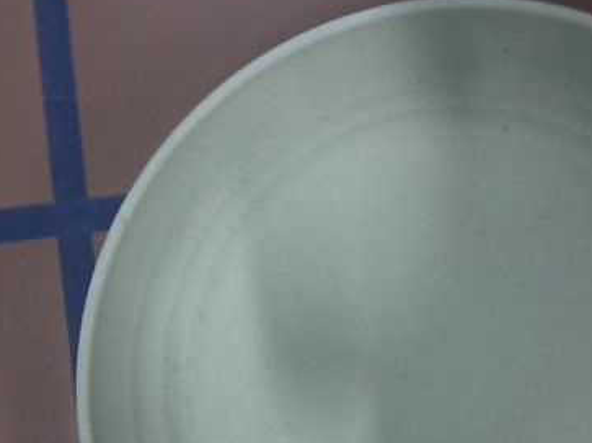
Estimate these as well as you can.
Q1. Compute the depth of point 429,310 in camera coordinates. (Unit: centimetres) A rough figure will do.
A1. Point 429,310 sits about 21 centimetres away.

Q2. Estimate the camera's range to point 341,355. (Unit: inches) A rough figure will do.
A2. The depth is 8 inches.

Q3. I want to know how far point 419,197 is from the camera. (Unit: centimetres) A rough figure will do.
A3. Around 21 centimetres.

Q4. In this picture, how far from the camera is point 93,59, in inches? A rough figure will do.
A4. The depth is 9 inches.

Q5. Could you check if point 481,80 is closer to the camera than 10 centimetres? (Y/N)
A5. N

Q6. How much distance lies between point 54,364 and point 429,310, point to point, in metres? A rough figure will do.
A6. That's roughly 0.11 metres.

